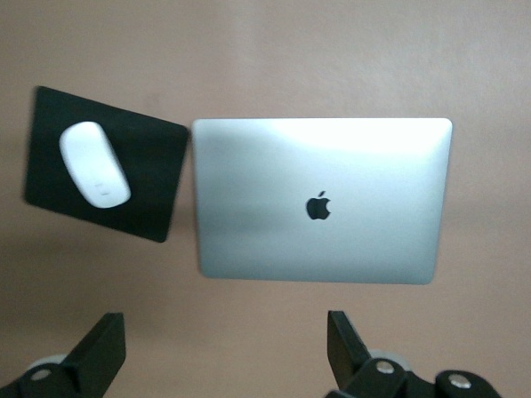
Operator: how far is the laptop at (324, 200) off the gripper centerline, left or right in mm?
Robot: right 103 millimetres
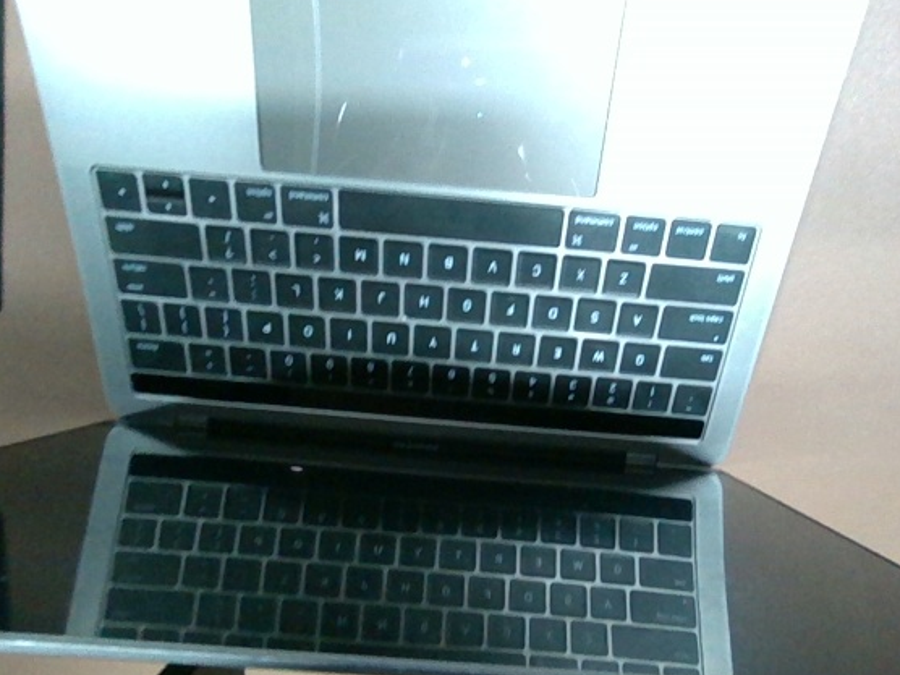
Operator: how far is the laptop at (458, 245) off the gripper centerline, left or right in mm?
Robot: right 6 millimetres
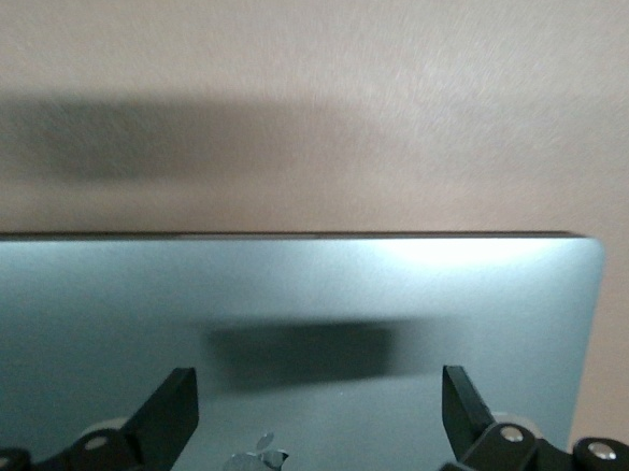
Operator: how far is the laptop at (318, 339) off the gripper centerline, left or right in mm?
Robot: left 2 millimetres
